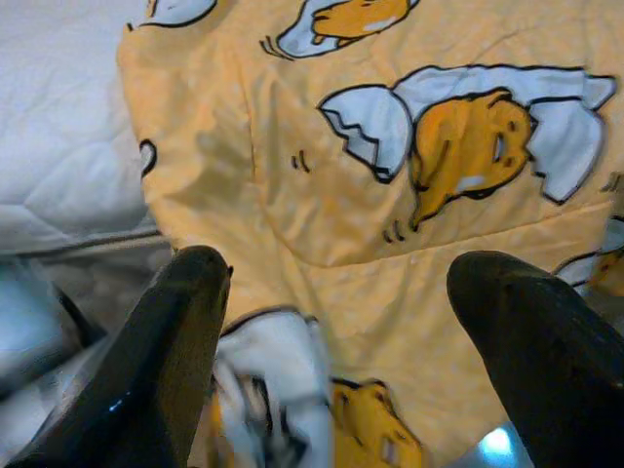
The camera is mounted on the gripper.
Depth-wise, pixel x=456, y=307 or pixel x=473, y=439: which comes first? Tell me briefly. The nearer one is pixel x=456, y=307.
Work out how far pixel x=558, y=298 is from the camera's viewpoint. Roughly is fine. Tell me briefly. Depth: 7 centimetres.
camera to pixel x=86, y=272 distance pls
Roughly is fine. Tell me briefly. The camera is 49 centimetres from pixel x=86, y=272.
